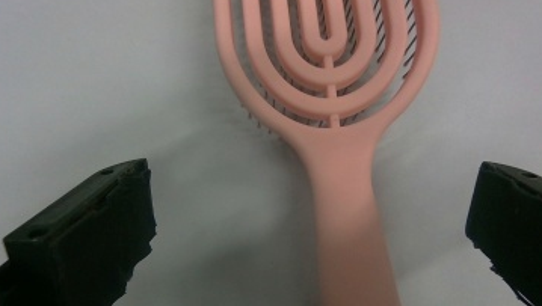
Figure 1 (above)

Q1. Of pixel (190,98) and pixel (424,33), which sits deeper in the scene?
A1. pixel (190,98)

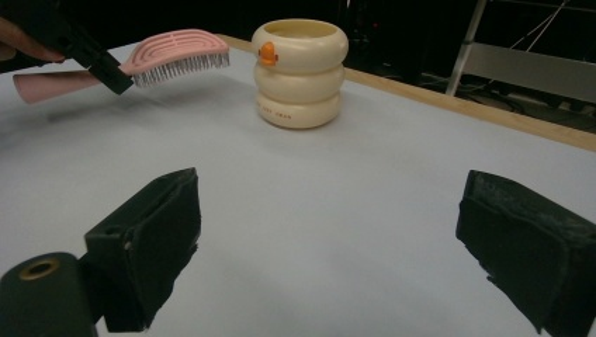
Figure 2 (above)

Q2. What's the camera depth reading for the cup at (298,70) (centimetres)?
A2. 29.8 centimeters

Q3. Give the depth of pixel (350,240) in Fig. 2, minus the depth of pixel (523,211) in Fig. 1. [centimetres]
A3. 15.4 centimeters

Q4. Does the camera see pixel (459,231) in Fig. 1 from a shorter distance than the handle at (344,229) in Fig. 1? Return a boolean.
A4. false

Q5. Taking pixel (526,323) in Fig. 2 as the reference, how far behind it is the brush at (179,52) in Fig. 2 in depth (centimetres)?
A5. 16.5 centimeters

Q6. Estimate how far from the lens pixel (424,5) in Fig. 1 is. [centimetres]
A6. 10.7 centimeters

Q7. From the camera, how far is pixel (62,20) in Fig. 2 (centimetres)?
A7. 27.1 centimeters

